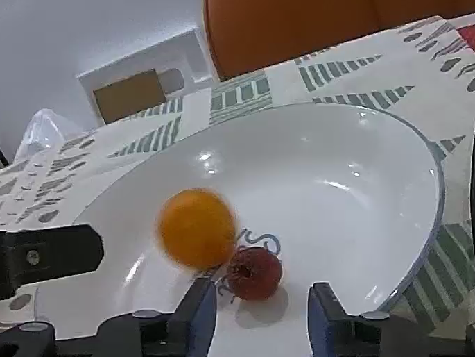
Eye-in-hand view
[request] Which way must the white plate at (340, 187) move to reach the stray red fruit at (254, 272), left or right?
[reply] Left
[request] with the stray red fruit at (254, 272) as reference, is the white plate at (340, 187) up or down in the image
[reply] Up
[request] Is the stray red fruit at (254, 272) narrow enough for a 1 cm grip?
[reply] No
